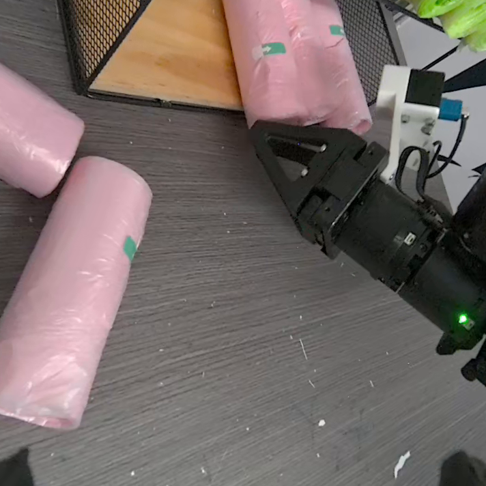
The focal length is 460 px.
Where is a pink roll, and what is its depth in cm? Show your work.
Location: (66, 289)
Edges: (17, 419), (106, 159)
Apparent size = sqrt((106 - 17)^2 + (419 - 159)^2) = 275 px
Real size: about 13.4 cm
Distance = focal length * real size / apparent size = 460 * 13.4 / 275 = 22.4 cm
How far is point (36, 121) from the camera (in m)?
0.246
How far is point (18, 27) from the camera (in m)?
0.302
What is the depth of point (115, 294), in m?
0.251
